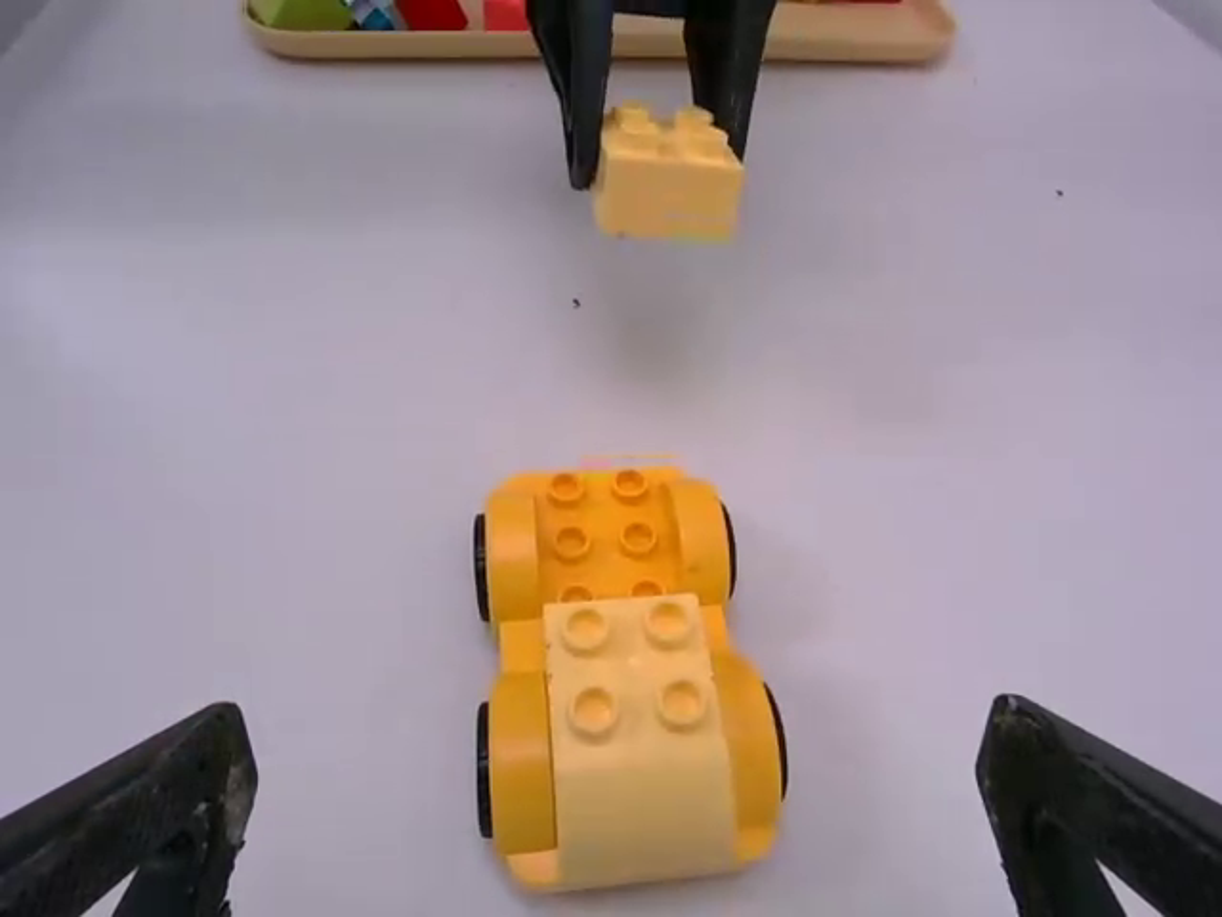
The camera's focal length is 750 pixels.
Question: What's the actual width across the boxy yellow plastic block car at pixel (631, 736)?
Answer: 5.2 cm

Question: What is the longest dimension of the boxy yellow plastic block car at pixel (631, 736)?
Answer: 9.0 cm

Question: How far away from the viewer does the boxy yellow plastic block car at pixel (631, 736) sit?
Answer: 13.4 cm

